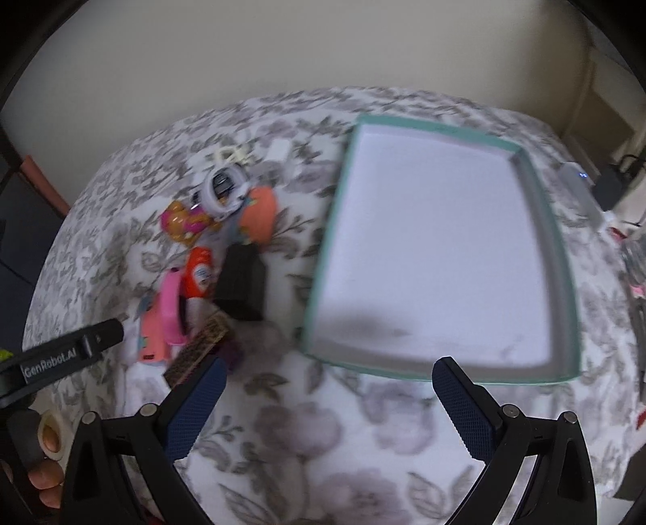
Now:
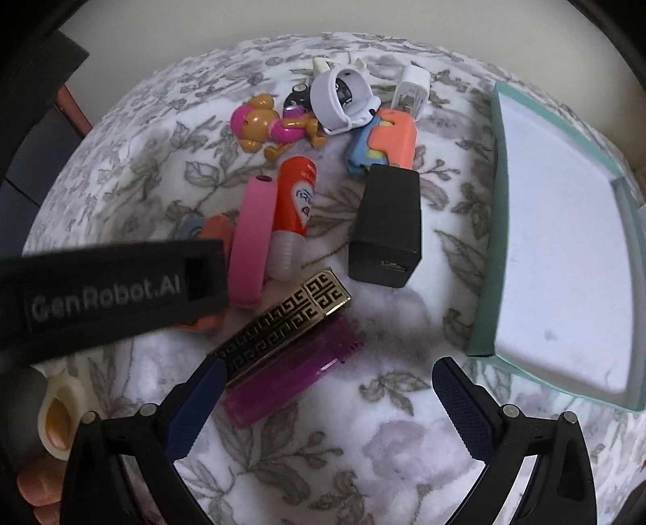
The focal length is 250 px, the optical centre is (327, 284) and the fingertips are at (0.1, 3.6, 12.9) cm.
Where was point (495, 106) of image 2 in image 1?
[350, 146]
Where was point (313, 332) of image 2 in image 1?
[213, 354]
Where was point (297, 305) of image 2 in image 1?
[202, 339]
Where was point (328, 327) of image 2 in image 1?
[220, 349]
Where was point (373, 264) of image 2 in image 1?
[233, 310]
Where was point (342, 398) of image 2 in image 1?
[236, 393]
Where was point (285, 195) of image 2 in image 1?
[190, 275]
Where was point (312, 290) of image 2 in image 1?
[208, 329]
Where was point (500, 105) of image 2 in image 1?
[361, 139]
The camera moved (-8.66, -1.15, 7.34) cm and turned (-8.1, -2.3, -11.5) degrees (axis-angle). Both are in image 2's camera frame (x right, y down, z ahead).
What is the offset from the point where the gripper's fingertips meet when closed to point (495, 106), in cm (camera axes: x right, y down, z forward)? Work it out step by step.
Same point in image 1: (350, 146)
Lens distortion: too large to triangulate
Depth ≈ 15.2 cm
Right of the camera ≈ 16.4 cm
Down from the camera ≈ -17.3 cm
From the fingertips = (right, down, depth) − fingertips = (16.4, -17.3, 15.2) − (0.1, 3.6, 12.9) = (16.3, -20.9, 2.3) cm
Would closing now pinch that exact spot? no
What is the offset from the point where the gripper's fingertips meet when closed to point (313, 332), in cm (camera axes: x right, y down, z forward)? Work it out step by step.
Same point in image 1: (213, 354)
Lens distortion: too large to triangulate
Depth ≈ 11.9 cm
Right of the camera = (x − centre x) × depth ÷ focal length = (313 − 327) × 11.9 ÷ 250 = -0.7 cm
Down from the camera = (y − centre y) × depth ÷ focal length = (332 − 284) × 11.9 ÷ 250 = 2.3 cm
From the fingertips = (right, down, depth) − fingertips = (-0.7, 2.3, 11.9) − (0.1, 3.6, 12.9) = (-0.8, -1.3, -1.0) cm
Would closing now pinch that exact spot? maybe
